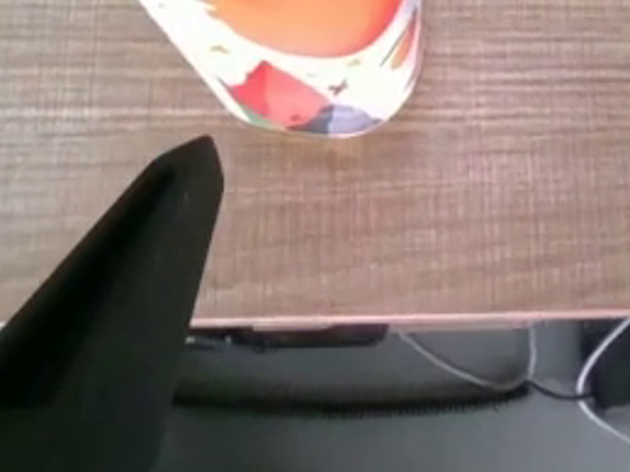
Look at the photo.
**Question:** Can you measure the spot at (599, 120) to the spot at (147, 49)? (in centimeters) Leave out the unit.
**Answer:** 13.6

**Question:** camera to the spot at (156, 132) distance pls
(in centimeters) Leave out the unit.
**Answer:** 24.0

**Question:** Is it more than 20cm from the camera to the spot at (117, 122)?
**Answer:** yes

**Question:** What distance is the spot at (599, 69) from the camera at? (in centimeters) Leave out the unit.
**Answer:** 22.1

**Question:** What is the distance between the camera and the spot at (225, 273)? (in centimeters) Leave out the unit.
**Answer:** 22.9

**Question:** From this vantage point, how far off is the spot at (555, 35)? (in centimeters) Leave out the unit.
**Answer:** 22.5

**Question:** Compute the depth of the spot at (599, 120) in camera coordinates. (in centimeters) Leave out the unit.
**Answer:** 21.8

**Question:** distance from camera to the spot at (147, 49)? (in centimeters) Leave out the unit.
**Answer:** 24.7

